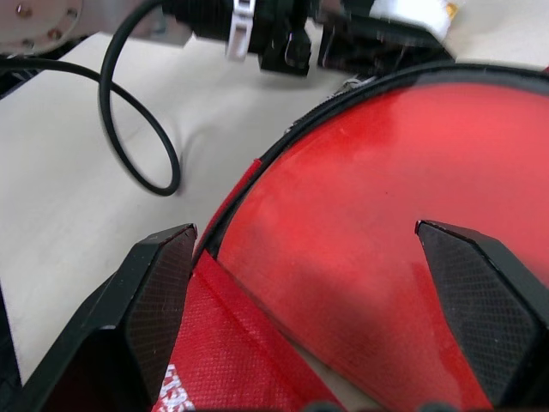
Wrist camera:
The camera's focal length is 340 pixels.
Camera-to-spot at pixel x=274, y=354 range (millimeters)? 117 millimeters
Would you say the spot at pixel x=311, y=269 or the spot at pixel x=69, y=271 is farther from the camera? the spot at pixel x=69, y=271
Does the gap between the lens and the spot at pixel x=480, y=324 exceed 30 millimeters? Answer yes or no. yes
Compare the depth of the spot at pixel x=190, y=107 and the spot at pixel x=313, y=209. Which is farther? the spot at pixel x=190, y=107
